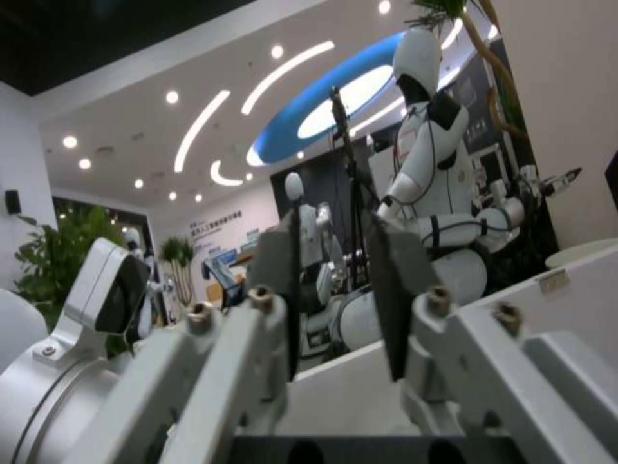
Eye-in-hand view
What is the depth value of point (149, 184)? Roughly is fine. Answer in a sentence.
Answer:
From the look of it, point (149, 184) is 5.6 meters from the camera.
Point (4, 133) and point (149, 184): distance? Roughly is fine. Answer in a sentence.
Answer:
The estimated distance from point (149, 184) to point (4, 133) is 2.6 meters.
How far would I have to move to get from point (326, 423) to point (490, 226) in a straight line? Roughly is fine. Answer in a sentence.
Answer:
The Euclidean distance from point (326, 423) to point (490, 226) measures 0.7 meters.
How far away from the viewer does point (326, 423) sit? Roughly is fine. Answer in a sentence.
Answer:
In camera coordinates, point (326, 423) has a depth of 0.5 meters.
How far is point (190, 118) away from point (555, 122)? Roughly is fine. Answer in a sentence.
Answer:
The distance from point (190, 118) to point (555, 122) is 4.3 meters.
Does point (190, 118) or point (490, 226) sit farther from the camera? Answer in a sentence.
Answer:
Looking at point (190, 118) and point (490, 226), the one further back is point (190, 118).
